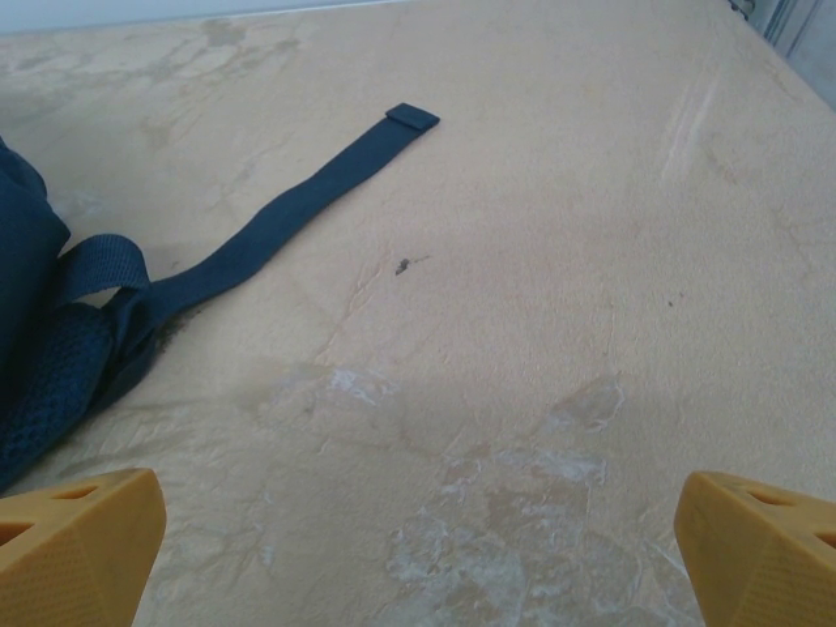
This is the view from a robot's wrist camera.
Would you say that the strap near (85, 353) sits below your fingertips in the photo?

No

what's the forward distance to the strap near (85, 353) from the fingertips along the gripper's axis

About 6.7 centimeters

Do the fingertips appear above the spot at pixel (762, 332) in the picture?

No

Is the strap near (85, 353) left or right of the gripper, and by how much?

10.5 centimeters left

